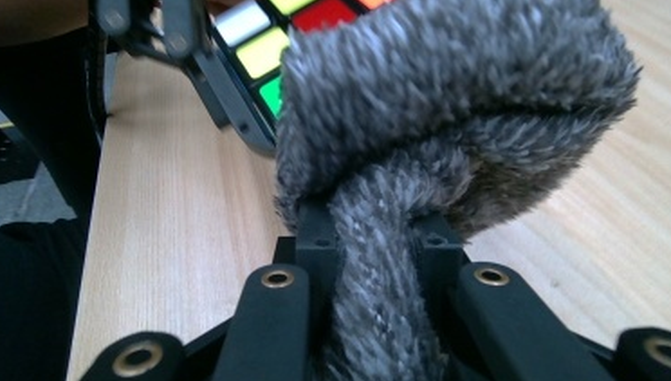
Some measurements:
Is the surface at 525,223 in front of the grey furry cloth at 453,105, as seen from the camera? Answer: no
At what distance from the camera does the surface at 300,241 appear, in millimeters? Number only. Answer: 78
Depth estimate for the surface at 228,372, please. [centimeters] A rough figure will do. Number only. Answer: 5
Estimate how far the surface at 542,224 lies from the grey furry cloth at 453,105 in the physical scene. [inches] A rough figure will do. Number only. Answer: 7
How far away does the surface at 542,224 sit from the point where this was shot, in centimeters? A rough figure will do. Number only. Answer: 22
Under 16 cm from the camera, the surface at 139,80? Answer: no
